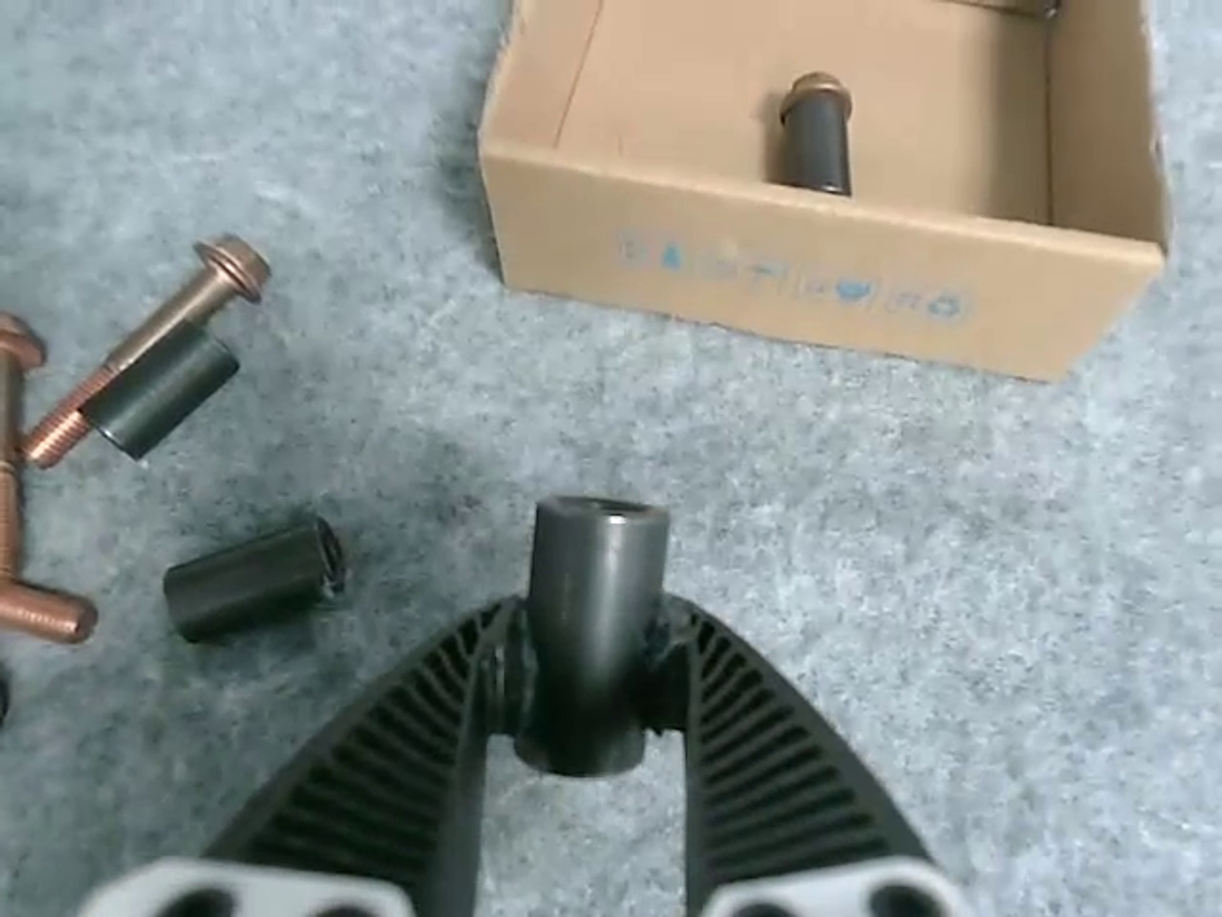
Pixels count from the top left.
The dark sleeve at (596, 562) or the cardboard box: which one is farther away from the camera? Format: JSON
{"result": "cardboard box"}

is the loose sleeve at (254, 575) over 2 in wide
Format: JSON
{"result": false}

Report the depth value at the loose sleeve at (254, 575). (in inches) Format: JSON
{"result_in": 7.2}

